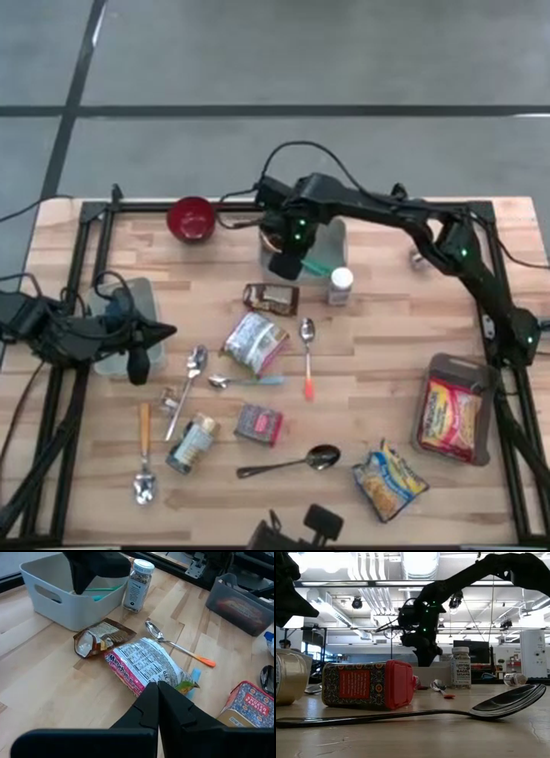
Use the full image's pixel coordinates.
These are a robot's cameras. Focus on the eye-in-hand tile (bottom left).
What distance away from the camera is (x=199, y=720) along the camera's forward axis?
0.203 feet

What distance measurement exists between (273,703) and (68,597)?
365 mm

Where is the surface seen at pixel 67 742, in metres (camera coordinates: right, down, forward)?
(-0.014, 0.017, 0.036)

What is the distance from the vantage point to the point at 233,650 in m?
0.439

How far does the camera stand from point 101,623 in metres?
0.381

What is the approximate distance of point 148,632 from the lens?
0.404m

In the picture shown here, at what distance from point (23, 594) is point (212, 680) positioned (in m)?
0.426

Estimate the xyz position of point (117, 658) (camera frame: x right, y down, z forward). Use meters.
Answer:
(-0.030, 0.006, 0.281)

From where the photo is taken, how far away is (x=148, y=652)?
0.923 ft

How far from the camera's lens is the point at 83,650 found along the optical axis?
30.7cm

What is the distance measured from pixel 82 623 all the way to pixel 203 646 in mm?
266

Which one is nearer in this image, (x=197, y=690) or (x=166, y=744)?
(x=166, y=744)

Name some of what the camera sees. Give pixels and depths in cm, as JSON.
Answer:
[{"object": "white bin", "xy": [57, 589], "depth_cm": 29.4}]

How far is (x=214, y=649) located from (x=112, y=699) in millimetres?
273

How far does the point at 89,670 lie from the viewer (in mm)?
299

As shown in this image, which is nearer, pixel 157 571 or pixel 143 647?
pixel 143 647

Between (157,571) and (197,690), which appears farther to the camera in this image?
(157,571)

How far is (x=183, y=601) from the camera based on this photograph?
54.6 centimetres
